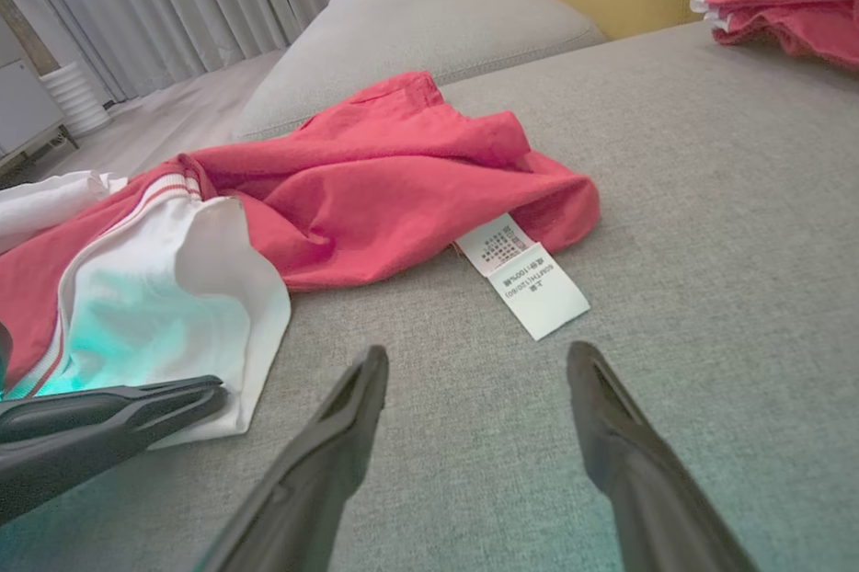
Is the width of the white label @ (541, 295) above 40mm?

Nope

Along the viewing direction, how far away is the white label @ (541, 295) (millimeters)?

171mm, roughly.

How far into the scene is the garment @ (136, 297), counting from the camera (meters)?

Looks like 0.179m.

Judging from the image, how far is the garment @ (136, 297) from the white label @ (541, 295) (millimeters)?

I get 161mm.

